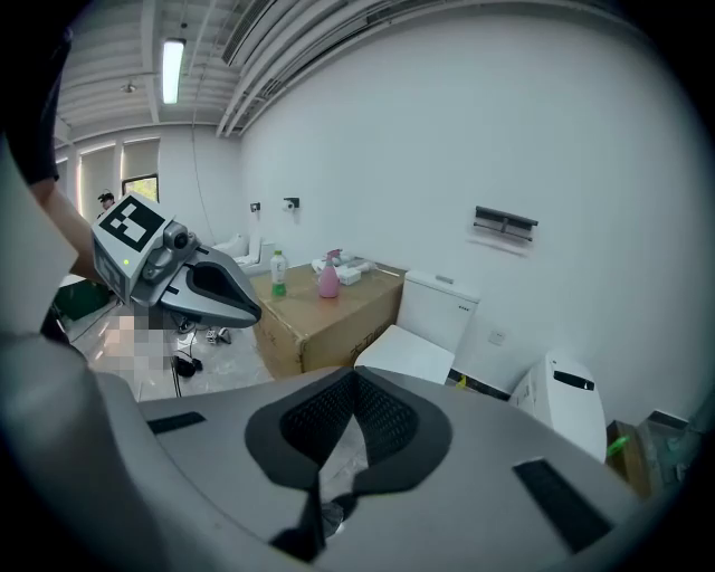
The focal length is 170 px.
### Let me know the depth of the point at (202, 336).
~117.6 centimetres

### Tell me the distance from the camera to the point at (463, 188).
~72.5 centimetres

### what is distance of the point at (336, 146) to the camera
~113.8 centimetres

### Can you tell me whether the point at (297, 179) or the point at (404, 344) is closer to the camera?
the point at (404, 344)

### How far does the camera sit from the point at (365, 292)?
~79.3 centimetres

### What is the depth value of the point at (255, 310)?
~17.1 centimetres

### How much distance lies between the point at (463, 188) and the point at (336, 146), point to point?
~102.2 centimetres

